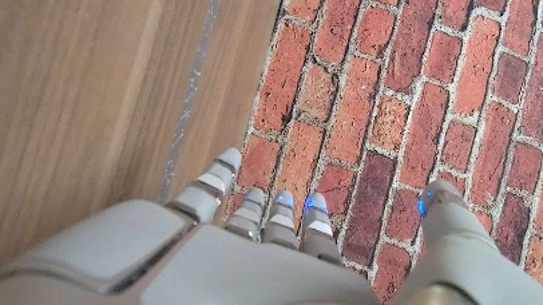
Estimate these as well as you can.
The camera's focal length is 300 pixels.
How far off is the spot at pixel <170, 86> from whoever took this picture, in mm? 234 millimeters.
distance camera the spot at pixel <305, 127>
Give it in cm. 52.2 centimeters.
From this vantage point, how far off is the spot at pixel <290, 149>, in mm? 520 millimeters.
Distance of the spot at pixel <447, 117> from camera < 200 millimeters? No.
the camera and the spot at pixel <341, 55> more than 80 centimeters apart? No.
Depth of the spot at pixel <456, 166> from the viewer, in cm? 49.8 centimeters.
